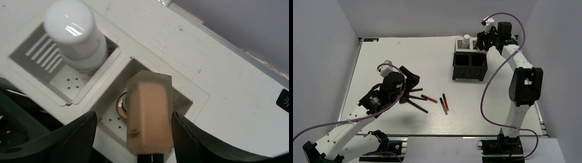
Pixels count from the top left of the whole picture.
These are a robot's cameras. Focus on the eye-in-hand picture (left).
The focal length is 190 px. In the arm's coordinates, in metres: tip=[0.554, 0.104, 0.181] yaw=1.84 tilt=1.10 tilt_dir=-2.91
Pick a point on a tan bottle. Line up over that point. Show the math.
Tan bottle: pixel (149, 116)
Going straight down, the gripper lands at: (132, 118)
Offset right in the image ≈ 0.014 m
Offset up in the image ≈ 0.000 m
Image right, in the arm's axes = (cos(yaw), sin(yaw)) = (cos(1.84), sin(1.84)) = (-0.266, 0.964)
Image up, in the arm's axes = (-sin(yaw), cos(yaw)) = (-0.964, -0.266)
Move = offset right × image right + offset up × image up = 0.014 × (-0.266, 0.964) + 0.000 × (-0.964, -0.266) = (-0.004, 0.013) m
Goal = tip + move = (0.554, 0.104) + (-0.004, 0.013) = (0.550, 0.117) m
Length of the move = √((-0.004)² + 0.013²) = 0.014 m
Lined up to begin with (within 0.02 m)? 0.014 < 0.02, so yes
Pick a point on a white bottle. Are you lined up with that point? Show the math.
White bottle: pixel (78, 32)
Going straight down, the gripper lands at: (132, 118)
Offset right in the image ≈ -0.041 m
Offset up in the image ≈ 0.055 m
Image right, in the arm's axes = (cos(yaw), sin(yaw)) = (cos(1.84), sin(1.84)) = (-0.266, 0.964)
Image up, in the arm's axes = (-sin(yaw), cos(yaw)) = (-0.964, -0.266)
Move = offset right × image right + offset up × image up = -0.041 × (-0.266, 0.964) + 0.055 × (-0.964, -0.266) = (-0.042, -0.054) m
Goal = tip + move = (0.554, 0.104) + (-0.042, -0.054) = (0.512, 0.050) m
Length of the move = √((-0.042)² + (-0.054)²) = 0.068 m
Lined up (within 0.02 m)? 0.068 ≥ 0.02, so no
